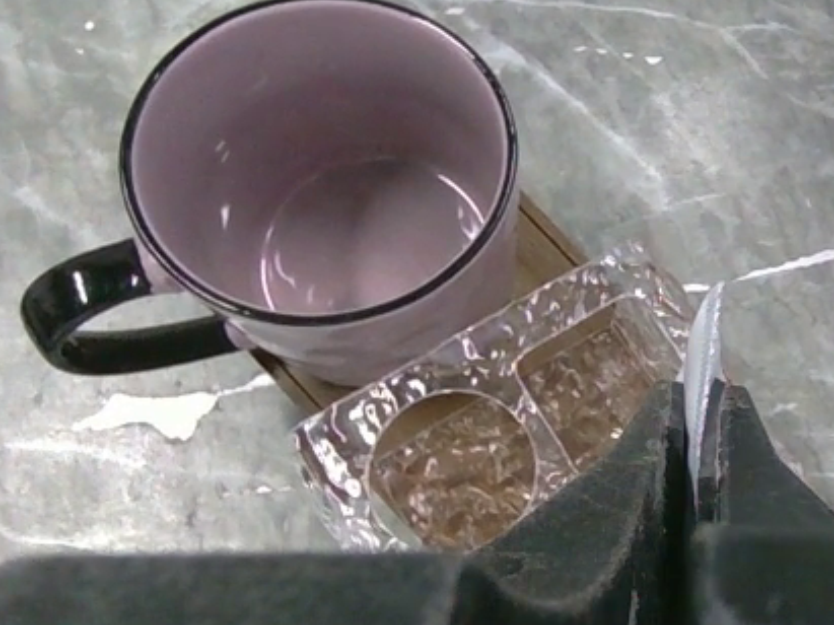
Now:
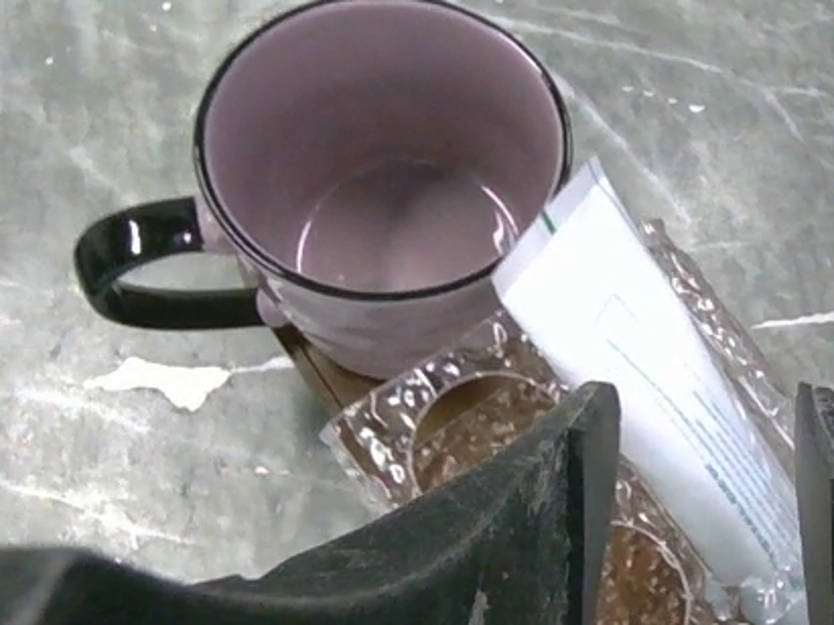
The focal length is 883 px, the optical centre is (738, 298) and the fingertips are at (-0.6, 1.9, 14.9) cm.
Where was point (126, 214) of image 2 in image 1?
[73, 262]
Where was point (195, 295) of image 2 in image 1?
[162, 330]
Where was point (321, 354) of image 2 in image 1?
[300, 371]
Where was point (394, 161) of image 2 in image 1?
[343, 162]
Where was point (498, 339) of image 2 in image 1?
[467, 356]
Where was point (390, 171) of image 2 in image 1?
[342, 172]
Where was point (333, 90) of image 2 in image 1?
[262, 102]
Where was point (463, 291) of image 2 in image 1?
[431, 296]
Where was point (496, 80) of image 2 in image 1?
[426, 68]
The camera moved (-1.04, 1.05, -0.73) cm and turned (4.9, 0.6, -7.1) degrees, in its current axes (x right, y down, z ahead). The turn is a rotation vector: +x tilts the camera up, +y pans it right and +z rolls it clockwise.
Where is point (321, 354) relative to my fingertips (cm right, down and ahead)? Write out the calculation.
Same point in image 1: (300, 371)
Lens distortion: small
Without the rotation = (300, 371) rotated by (-4.9, -0.6, 7.1) degrees = (274, 392)
Parallax in x = 274 - 321 = -47 px
Pixels from centre = 274 - 738 = -464 px
Depth = (focal length * move right - pixels from centre * move ahead) / parallax = (883 * (-1.04) - (-464) * (-0.73)) / (-47) = (-918.32 - 338.72) / (-47) = -1257.04 / (-47) = 26.7 cm
Right of the camera = (x - centre x) * depth / focal length = (321 - 738) * 26.7 / 883 = -12.6 cm
Down from the camera = (y - centre y) * depth / focal length = (354 - 298) * 26.7 / 883 = 1.7 cm
From the fingertips = (right, down, depth) - fingertips = (-12.6, 1.7, 26.7) - (-0.6, 1.9, 14.9) = (-12.0, -0.2, 11.8) cm
Between the fingers? no
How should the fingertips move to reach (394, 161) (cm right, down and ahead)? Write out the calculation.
Same point in image 1: (343, 162)
Lens distortion: small
Without the rotation = (343, 162) rotated by (-4.9, -0.6, 7.1) degrees = (352, 190)
Parallax in x = 352 - 394 = -42 px
Pixels from centre = 352 - 738 = -386 px
Depth = (focal length * move right - pixels from centre * move ahead) / parallax = (883 * (-1.04) - (-386) * (-0.73)) / (-42) = (-918.32 - 281.78) / (-42) = -1200.1 / (-42) = 28.6 cm
Right of the camera = (x - centre x) * depth / focal length = (394 - 738) * 28.6 / 883 = -11.1 cm
Down from the camera = (y - centre y) * depth / focal length = (161 - 298) * 28.6 / 883 = -4.4 cm
From the fingertips = (right, down, depth) - fingertips = (-11.1, -4.4, 28.6) - (-0.6, 1.9, 14.9) = (-10.5, -6.3, 13.7) cm
Between the fingers? no
